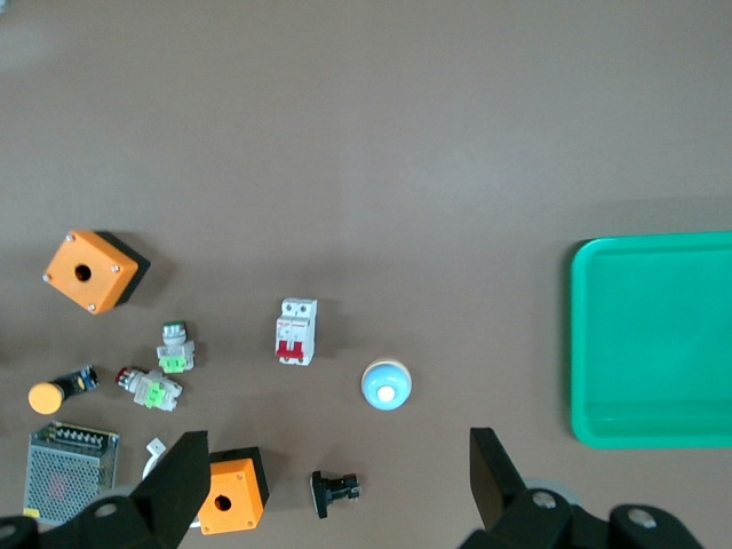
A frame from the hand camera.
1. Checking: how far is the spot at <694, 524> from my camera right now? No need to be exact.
59 centimetres
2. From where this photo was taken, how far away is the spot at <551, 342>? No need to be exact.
57 centimetres
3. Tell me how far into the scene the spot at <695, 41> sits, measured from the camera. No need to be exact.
51 centimetres
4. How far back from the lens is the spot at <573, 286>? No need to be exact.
53 centimetres
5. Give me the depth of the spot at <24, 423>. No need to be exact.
63 centimetres
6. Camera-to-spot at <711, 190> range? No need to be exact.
53 centimetres
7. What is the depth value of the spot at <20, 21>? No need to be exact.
56 centimetres
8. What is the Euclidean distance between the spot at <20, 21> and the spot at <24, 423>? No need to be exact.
54 centimetres
